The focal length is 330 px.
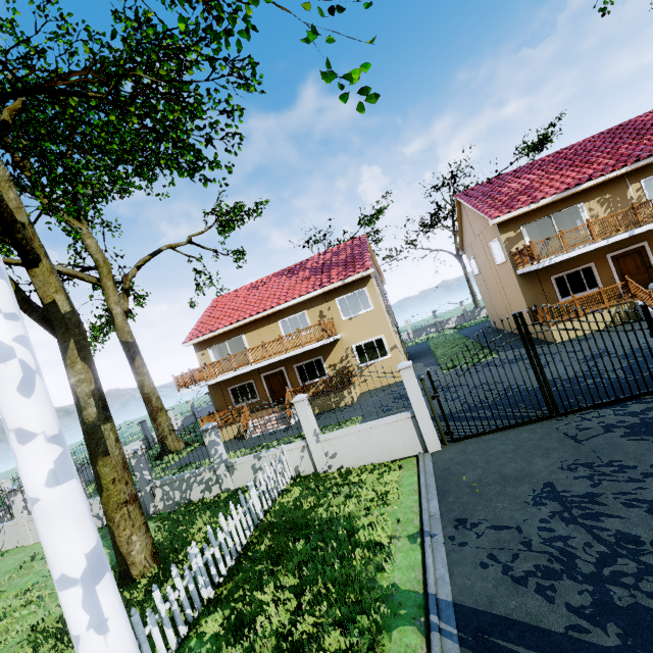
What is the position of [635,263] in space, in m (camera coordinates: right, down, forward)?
(15.27, -3.11, 16.16)

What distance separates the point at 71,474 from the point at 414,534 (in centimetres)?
599

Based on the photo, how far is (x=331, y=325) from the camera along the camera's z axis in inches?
749

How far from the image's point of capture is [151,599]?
6484 mm

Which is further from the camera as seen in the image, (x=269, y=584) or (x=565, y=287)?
(x=565, y=287)

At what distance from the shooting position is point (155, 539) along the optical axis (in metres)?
8.98

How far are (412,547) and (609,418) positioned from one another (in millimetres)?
5499

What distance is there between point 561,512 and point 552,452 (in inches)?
78.1

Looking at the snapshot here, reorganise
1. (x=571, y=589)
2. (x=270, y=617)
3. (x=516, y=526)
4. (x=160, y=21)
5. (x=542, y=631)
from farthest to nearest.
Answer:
(x=160, y=21) → (x=516, y=526) → (x=270, y=617) → (x=571, y=589) → (x=542, y=631)

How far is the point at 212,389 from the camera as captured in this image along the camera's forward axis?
880 inches

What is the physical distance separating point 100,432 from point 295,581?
214 inches

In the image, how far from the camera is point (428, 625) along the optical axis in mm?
4293

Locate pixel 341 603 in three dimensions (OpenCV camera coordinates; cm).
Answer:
(22, 418, 492)

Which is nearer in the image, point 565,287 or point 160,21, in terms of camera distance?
point 160,21

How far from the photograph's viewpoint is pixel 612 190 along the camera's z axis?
1614 cm

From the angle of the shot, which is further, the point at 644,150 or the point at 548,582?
the point at 644,150

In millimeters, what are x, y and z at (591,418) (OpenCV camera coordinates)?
(6247, 2179, 7703)

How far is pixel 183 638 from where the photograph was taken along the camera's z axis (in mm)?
5184

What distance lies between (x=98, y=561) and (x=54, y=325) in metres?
7.80

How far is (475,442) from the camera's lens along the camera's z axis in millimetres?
8578

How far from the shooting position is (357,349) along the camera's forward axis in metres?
19.8

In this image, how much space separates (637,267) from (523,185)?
23.1ft

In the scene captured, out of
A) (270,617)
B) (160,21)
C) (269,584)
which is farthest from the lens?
(160,21)
